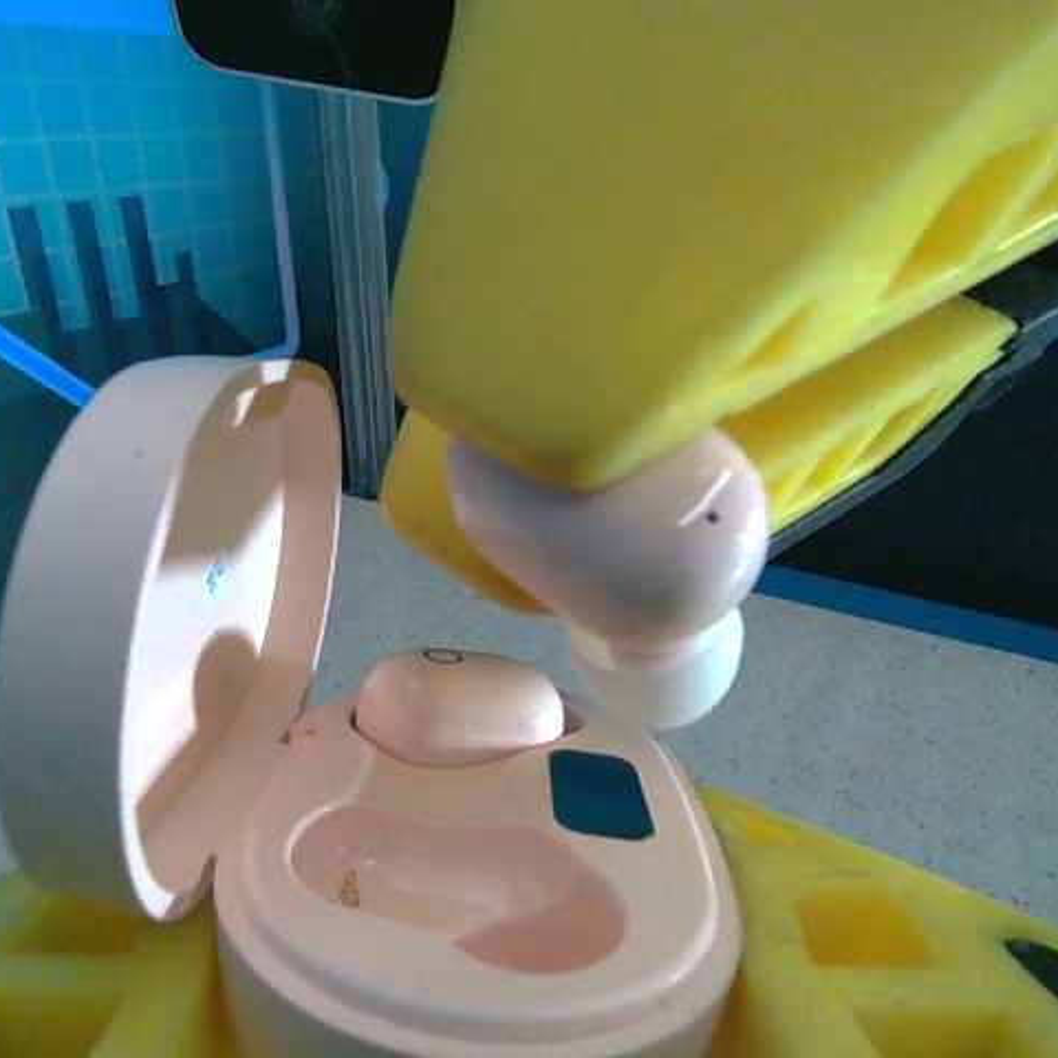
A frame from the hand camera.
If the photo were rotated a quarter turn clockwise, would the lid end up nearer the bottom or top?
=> top
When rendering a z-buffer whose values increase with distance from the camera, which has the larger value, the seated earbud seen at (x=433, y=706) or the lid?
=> the seated earbud
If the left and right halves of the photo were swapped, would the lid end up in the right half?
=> yes
